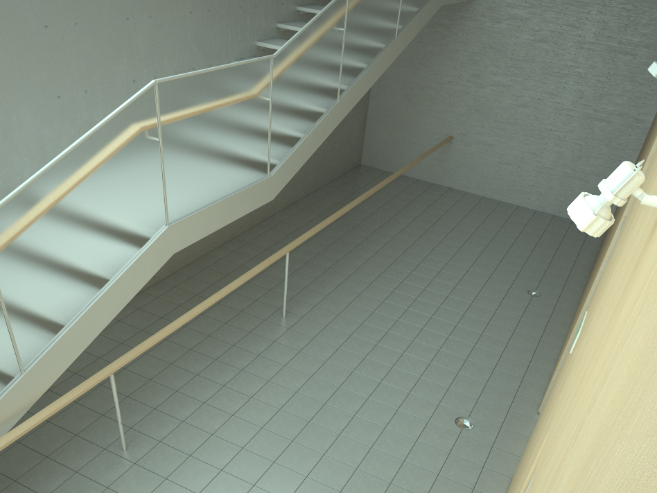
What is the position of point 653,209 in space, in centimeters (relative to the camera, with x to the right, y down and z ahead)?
(99, -10, 190)

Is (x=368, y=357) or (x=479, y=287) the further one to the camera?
(x=479, y=287)

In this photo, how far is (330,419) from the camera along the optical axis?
5.37 m

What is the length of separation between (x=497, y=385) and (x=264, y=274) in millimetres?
3363

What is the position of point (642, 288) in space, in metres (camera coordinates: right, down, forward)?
(0.65, 0.09, 1.24)

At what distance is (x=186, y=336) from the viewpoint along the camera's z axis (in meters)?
6.42

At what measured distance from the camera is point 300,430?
519 cm

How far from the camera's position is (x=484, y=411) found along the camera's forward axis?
18.8ft

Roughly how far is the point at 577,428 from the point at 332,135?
9.90m

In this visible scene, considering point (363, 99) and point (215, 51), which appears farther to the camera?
point (363, 99)

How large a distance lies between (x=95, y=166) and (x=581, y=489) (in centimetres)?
388

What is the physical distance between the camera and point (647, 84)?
390 inches

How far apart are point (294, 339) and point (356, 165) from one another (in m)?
6.27

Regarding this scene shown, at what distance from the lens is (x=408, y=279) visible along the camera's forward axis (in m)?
8.21

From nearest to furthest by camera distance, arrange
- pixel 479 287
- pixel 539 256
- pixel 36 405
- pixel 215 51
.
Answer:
pixel 36 405 < pixel 215 51 < pixel 479 287 < pixel 539 256

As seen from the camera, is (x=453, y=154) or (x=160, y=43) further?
(x=453, y=154)

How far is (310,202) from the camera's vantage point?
34.1 feet

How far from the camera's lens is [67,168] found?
12.8 feet

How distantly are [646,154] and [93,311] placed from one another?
4579 mm

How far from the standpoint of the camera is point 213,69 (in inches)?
198

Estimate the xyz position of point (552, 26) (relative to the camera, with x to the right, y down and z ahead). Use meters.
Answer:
(3.40, -3.17, 10.31)

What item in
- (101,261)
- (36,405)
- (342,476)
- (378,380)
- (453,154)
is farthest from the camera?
(453,154)

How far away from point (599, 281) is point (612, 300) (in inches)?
80.1
